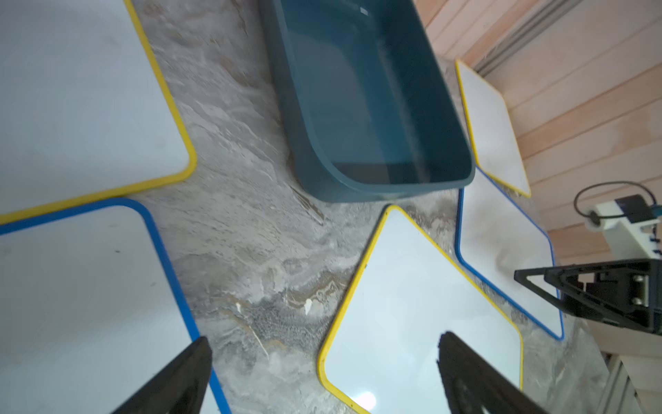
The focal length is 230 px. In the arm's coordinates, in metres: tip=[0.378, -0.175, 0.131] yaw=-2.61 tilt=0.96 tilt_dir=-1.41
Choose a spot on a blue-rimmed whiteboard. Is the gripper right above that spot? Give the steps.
Blue-rimmed whiteboard: pixel (97, 322)
Where the gripper would land: (259, 330)
Offset right in the image: about -0.104 m
Offset up in the image: about 0.007 m
Image right, in the arm's axes = (cos(yaw), sin(yaw)) = (cos(-2.61), sin(-2.61)) = (-0.862, -0.507)
Image up, in the arm's axes = (-sin(yaw), cos(yaw)) = (0.507, -0.862)
Move = offset right * image right + offset up * image up = -0.104 * (-0.862, -0.507) + 0.007 * (0.507, -0.862) = (0.093, 0.047) m
New position = tip + move = (0.378, -0.175) + (0.093, 0.047) = (0.471, -0.128) m
Length of the move = sqrt(0.093^2 + 0.047^2) = 0.104 m
Lined up (within 0.02 m)? 0.104 >= 0.02, so no
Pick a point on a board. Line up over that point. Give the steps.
Board: pixel (412, 298)
Where the gripper would land: (259, 330)
Offset right in the image: about 0.179 m
Offset up in the image: about 0.029 m
Image right, in the arm's axes = (cos(yaw), sin(yaw)) = (cos(-2.61), sin(-2.61)) = (-0.862, -0.507)
Image up, in the arm's axes = (-sin(yaw), cos(yaw)) = (0.507, -0.862)
Move = offset right * image right + offset up * image up = 0.179 * (-0.862, -0.507) + 0.029 * (0.507, -0.862) = (-0.140, -0.116) m
New position = tip + move = (0.378, -0.175) + (-0.140, -0.116) = (0.238, -0.291) m
Length of the move = sqrt((-0.140)^2 + (-0.116)^2) = 0.182 m
Lined up before moving (within 0.02 m)? 0.182 >= 0.02, so no
